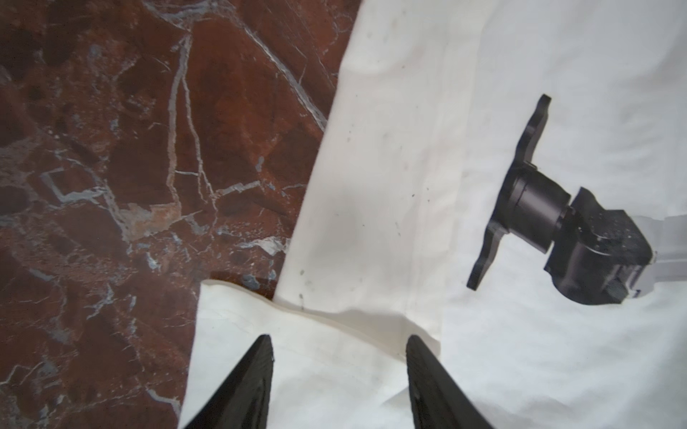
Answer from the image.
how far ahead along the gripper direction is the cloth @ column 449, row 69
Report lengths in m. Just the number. 0.10
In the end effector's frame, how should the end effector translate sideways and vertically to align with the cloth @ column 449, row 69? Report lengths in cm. 7 to the right, then 10 up
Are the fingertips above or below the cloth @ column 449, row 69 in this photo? below
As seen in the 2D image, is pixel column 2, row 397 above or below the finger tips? below
